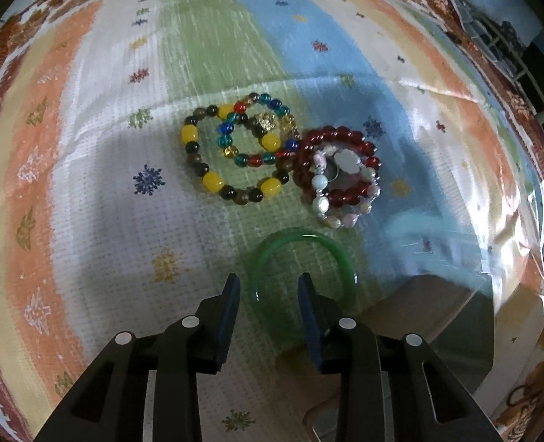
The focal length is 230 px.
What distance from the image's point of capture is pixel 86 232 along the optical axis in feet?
0.390

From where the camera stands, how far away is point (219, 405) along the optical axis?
4.42 inches

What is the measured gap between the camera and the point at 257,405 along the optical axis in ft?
0.386

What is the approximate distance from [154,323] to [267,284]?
0.078 metres

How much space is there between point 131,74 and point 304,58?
17.0 centimetres

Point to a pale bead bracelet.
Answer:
(324, 204)

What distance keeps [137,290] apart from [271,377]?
105 millimetres

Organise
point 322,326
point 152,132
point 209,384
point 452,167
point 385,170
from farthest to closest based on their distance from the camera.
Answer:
point 452,167
point 385,170
point 152,132
point 209,384
point 322,326

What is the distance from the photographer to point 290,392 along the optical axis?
12.1 cm

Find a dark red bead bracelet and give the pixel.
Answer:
[342,196]

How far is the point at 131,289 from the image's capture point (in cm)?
11.9

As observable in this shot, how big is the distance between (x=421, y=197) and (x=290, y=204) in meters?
0.128

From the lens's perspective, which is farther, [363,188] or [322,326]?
[363,188]

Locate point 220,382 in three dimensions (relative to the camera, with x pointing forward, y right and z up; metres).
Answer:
(0.118, -0.033, -0.106)

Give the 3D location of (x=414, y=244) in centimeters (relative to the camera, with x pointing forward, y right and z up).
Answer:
(16.7, 12.2, -2.0)

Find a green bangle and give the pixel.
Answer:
[338, 248]

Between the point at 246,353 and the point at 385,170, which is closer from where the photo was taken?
the point at 246,353

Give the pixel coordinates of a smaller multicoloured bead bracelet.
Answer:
(254, 161)

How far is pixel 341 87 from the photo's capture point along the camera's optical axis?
0.607 feet

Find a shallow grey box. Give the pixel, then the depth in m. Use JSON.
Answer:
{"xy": [431, 314], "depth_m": 0.097}

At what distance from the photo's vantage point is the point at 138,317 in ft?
0.382

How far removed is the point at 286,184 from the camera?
0.158 metres
